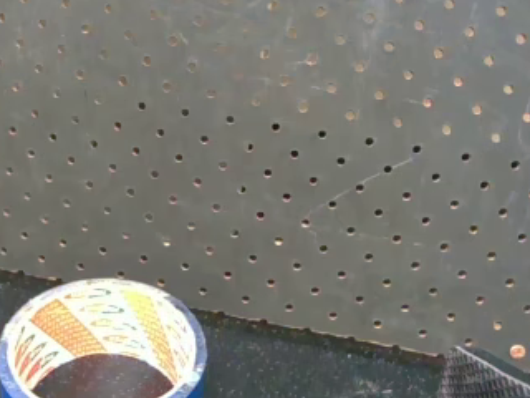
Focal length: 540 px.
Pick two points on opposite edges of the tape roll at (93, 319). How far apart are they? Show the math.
Physical size: about 8.2 cm
Edge pixels: (0, 381), (202, 381)
Size in the image = 202 - 0 = 202 px
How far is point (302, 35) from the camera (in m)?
0.299
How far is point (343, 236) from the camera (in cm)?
31.8
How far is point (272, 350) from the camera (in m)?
0.314
